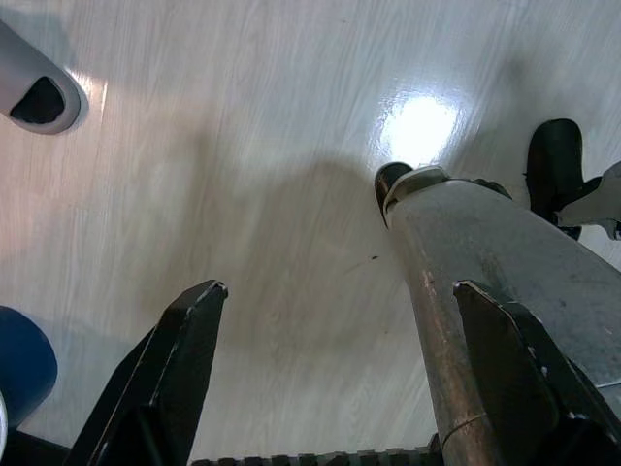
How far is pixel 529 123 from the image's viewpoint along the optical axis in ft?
1.826

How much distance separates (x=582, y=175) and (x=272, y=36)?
481 millimetres

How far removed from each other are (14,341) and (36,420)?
194 millimetres

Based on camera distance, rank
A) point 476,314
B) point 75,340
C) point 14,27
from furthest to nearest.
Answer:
point 75,340 > point 14,27 > point 476,314

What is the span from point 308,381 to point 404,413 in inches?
7.03

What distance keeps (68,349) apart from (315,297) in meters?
0.454

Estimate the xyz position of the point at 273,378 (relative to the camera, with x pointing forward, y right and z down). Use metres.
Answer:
(0.685, -0.076, 0.257)

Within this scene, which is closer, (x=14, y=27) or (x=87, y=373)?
(x=14, y=27)

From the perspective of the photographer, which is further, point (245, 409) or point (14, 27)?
point (245, 409)

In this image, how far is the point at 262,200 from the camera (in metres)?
0.603

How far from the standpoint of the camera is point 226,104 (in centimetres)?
56.9

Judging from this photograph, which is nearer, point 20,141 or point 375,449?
point 20,141

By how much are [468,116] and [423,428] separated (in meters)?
0.532

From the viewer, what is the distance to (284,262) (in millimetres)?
627

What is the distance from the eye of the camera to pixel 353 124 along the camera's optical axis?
1.863 ft

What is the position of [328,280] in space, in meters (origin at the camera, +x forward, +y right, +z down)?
(0.633, 0.019, 0.080)

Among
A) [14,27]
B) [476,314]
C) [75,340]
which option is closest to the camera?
[476,314]

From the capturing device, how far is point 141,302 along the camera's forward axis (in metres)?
0.659

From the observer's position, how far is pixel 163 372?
0.073 metres

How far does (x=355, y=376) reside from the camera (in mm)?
676

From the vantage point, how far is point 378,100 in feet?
1.829

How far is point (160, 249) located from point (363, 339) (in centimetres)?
36.1

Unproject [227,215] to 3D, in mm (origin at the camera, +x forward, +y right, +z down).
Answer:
(611, -138, -23)
